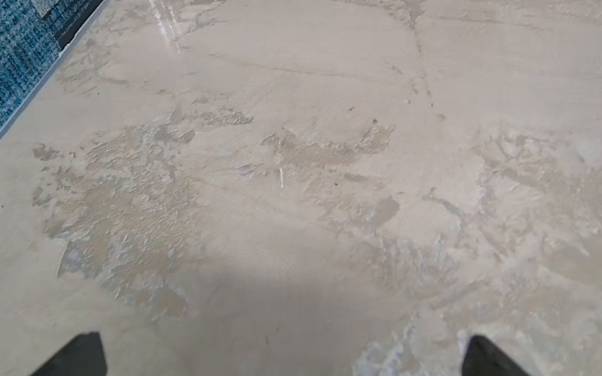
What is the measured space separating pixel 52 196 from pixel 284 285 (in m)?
0.14

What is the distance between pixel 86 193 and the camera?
0.666 feet

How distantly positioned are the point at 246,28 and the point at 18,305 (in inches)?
8.36

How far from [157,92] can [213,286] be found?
13.4 centimetres

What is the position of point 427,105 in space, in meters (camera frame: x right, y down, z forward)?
(0.075, -0.047, 0.223)

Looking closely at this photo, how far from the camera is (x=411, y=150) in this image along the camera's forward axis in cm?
20.7

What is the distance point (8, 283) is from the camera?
0.18 m

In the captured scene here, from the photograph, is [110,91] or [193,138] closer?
[193,138]

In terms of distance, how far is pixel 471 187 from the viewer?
194mm

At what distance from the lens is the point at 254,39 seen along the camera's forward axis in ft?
0.87

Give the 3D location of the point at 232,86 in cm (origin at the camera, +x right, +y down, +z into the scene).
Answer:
(-4.6, -6.3, 24.0)

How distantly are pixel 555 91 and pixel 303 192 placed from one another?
16.1 centimetres

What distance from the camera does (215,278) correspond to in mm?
177

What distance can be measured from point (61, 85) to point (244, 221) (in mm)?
173

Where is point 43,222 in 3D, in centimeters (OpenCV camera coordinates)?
(-13.8, 1.7, 19.5)

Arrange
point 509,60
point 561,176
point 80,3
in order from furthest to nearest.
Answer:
point 80,3 > point 509,60 > point 561,176

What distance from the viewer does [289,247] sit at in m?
0.18

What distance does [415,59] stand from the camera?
24.3 cm

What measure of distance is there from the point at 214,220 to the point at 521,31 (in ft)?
0.77

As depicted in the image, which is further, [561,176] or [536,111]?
[536,111]

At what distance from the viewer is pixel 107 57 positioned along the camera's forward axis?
0.860 feet

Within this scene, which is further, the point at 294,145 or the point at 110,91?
the point at 110,91

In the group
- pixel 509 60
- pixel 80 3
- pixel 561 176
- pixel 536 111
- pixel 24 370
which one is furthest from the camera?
pixel 80 3
